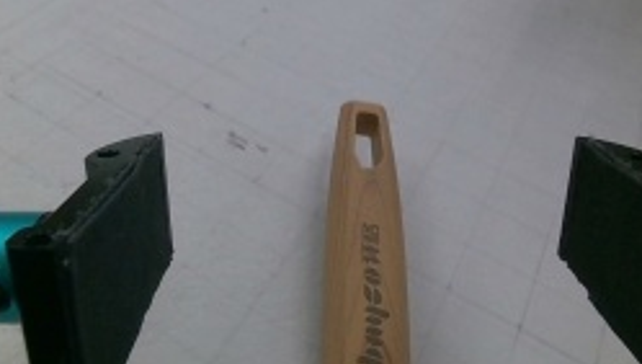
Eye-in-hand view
Query: From the camera, how far is the wooden handle? Measure in centimeters. Round it. Answer in a sentence.
Result: It's 15 cm away.
